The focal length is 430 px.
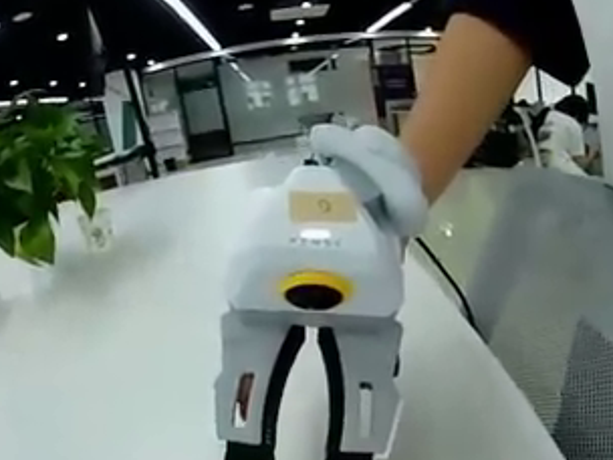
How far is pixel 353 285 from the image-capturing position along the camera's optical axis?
15.8 centimetres

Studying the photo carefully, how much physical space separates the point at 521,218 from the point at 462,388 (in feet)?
0.586

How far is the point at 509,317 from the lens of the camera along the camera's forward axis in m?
0.377

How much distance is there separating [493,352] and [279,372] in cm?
27.3

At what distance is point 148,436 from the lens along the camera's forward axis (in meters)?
0.278

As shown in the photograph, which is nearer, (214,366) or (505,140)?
(214,366)

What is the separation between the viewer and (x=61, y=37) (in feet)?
13.562

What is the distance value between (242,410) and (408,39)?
259.89 inches

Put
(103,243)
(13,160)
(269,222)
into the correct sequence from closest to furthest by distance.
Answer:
(269,222) < (13,160) < (103,243)

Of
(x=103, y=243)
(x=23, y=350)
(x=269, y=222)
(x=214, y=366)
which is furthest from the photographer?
(x=103, y=243)

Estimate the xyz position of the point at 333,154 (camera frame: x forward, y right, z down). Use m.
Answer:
(0.175, 0.012, -0.031)

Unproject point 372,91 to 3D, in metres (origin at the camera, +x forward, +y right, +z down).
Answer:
(5.922, 0.990, -2.006)

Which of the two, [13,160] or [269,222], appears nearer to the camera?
[269,222]

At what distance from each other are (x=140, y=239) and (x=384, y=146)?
77.9 centimetres

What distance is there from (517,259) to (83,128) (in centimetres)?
65.2

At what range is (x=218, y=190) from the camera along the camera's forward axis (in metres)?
1.246

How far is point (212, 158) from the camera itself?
224.58 inches

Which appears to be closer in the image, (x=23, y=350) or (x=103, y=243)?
(x=23, y=350)

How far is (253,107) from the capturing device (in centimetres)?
566.5

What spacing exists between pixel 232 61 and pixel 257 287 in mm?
5905

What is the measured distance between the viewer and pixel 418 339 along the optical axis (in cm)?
37.5

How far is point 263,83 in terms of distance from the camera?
5.634m

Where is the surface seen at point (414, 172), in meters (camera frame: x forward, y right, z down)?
(0.172, 0.044, -0.025)
